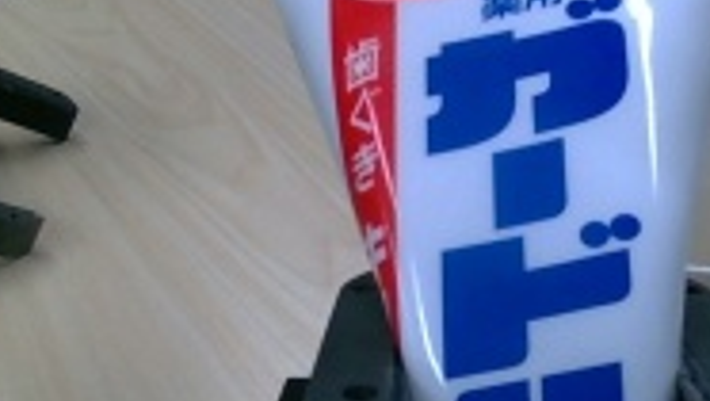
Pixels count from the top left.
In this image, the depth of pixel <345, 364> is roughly 0.08 m.
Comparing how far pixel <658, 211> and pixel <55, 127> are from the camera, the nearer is pixel <658, 211>.
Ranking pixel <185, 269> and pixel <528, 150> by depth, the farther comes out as pixel <185, 269>.
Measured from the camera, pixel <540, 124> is 0.08 m away.
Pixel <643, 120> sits 0.08 m from the camera.
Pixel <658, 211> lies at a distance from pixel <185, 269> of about 0.28 m.
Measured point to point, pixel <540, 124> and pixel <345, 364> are 0.03 m apart.
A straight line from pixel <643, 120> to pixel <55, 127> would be 0.39 m long.
